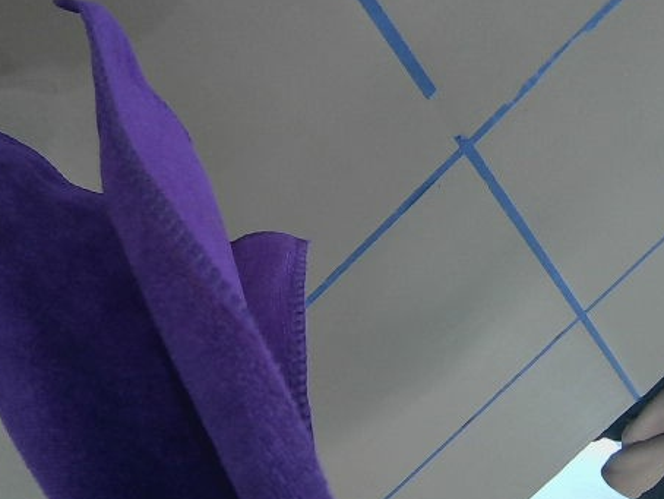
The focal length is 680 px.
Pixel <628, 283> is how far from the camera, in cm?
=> ~88.6cm
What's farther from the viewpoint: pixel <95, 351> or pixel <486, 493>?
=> pixel <486, 493>
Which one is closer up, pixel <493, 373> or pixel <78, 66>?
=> pixel <78, 66>
